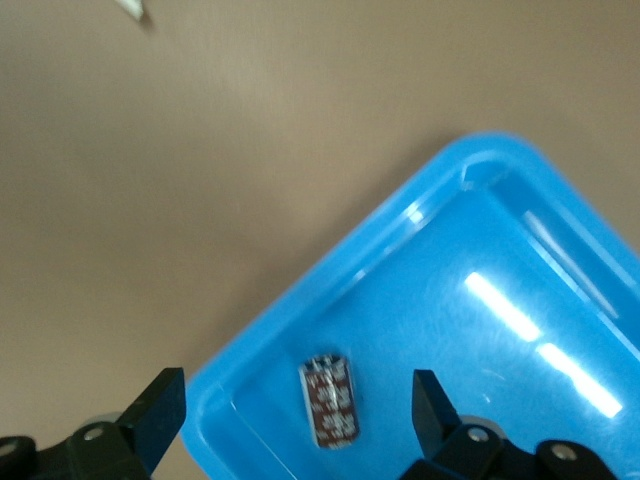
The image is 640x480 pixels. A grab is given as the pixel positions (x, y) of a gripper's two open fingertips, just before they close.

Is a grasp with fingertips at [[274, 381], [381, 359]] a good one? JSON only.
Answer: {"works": true}

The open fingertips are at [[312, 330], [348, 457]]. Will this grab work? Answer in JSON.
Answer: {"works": true}

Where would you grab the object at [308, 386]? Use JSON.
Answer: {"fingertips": [[293, 401], [373, 386]]}

